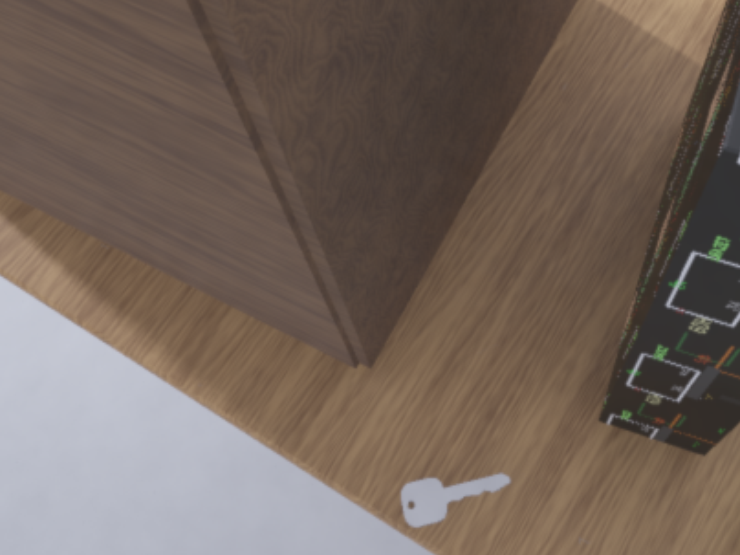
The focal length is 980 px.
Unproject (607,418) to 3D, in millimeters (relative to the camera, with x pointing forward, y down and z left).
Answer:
(489, 71, -119)

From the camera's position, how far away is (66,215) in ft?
1.806

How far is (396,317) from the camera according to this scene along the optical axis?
1.723 ft

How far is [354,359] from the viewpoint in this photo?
514 millimetres

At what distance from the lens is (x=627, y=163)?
54.9cm

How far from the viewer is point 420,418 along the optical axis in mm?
512

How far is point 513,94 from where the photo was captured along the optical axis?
54.5 cm

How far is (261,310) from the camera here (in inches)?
20.23

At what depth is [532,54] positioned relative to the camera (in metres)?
0.542

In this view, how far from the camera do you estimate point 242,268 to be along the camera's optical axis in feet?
1.471
